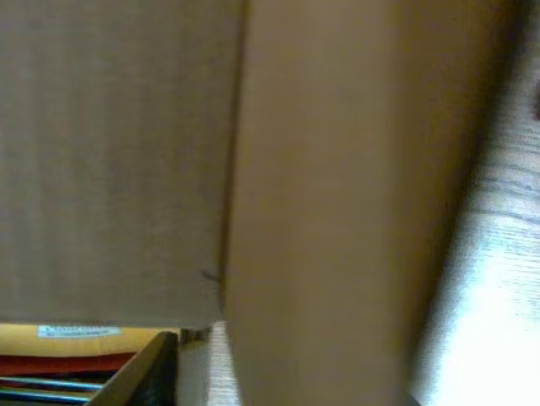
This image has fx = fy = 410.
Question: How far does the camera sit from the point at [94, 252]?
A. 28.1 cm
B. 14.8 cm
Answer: B

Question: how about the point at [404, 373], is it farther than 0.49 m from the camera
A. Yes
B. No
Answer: B

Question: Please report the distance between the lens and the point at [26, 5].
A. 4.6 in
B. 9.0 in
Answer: A

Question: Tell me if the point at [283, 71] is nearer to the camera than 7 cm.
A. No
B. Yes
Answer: A

